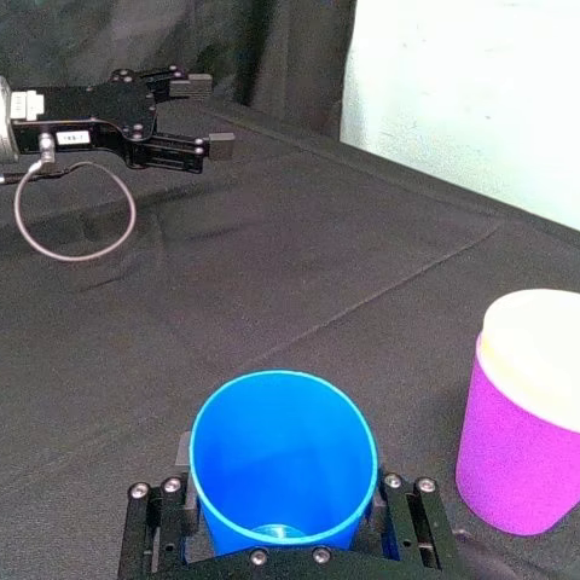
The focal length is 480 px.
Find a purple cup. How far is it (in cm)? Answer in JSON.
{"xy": [527, 464], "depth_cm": 17.2}
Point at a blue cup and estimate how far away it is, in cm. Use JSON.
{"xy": [282, 459], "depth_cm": 18.5}
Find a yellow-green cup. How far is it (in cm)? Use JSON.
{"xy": [563, 364], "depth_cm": 16.0}
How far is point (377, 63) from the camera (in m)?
0.837
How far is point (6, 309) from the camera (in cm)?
35.2
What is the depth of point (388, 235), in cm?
41.8
